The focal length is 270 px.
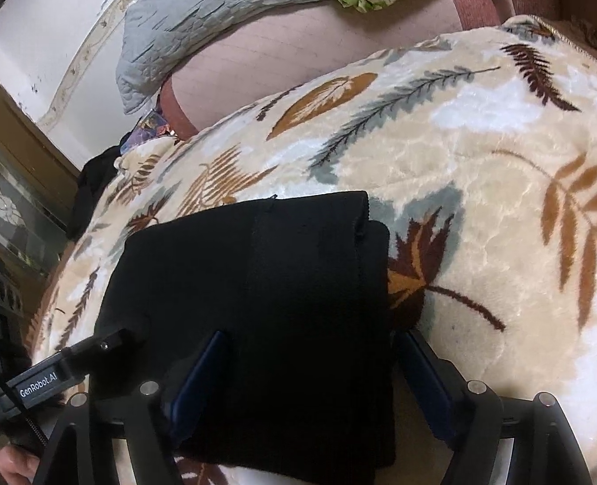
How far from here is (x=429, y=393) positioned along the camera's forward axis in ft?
0.244

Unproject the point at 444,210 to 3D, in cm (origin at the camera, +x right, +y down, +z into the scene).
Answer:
(8.4, -1.9, 14.1)

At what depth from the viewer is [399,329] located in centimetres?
12.0

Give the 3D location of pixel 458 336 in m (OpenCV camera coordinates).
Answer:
(0.071, 0.041, 0.101)

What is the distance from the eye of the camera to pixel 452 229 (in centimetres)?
13.2

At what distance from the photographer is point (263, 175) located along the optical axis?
26.4 cm

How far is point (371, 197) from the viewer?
0.177 metres

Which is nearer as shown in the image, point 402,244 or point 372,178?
point 402,244

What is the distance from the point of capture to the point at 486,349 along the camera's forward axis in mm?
90

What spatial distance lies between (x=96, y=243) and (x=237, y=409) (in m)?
0.516

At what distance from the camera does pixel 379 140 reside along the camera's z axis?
210mm

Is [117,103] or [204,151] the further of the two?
[117,103]

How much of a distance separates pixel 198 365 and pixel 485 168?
0.608 ft

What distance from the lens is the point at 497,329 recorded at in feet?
0.301

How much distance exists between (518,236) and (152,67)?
2.396ft

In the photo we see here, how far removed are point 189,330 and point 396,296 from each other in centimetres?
11.4

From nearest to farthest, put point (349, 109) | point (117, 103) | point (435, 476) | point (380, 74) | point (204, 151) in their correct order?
point (435, 476) → point (349, 109) → point (380, 74) → point (204, 151) → point (117, 103)

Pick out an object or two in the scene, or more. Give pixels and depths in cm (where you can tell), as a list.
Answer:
- pants (260, 309)
- grey quilted pillow (198, 21)
- blanket (504, 185): 12.4 cm
